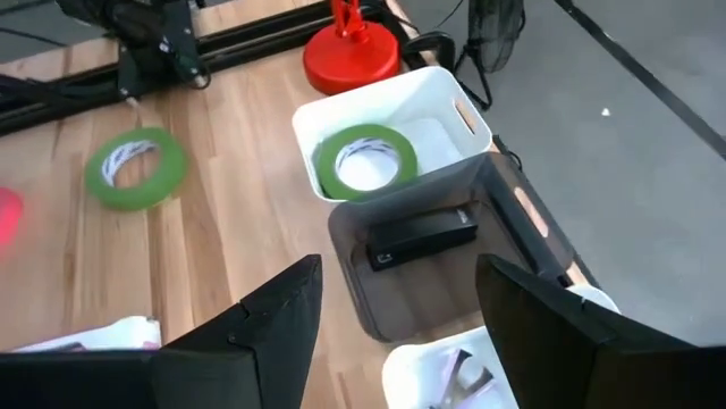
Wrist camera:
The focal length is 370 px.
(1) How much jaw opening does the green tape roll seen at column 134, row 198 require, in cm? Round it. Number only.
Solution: 12
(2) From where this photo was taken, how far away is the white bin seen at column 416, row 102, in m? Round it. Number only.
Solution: 0.48
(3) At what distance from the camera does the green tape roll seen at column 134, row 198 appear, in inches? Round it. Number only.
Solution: 18
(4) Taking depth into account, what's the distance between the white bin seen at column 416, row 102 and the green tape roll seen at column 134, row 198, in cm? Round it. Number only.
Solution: 38
